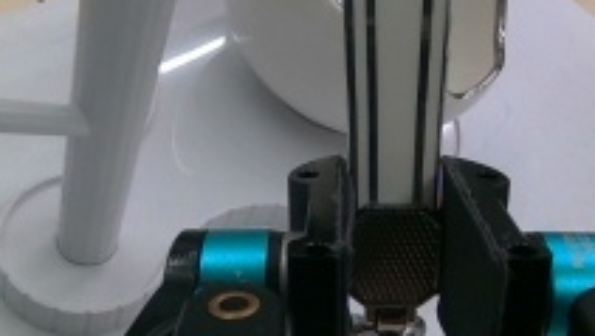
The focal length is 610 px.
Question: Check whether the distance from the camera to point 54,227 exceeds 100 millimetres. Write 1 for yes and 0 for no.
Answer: 1

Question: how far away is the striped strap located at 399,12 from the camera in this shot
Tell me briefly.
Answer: Roughly 82 millimetres.

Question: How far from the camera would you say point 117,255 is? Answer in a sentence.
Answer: It's about 215 millimetres away.

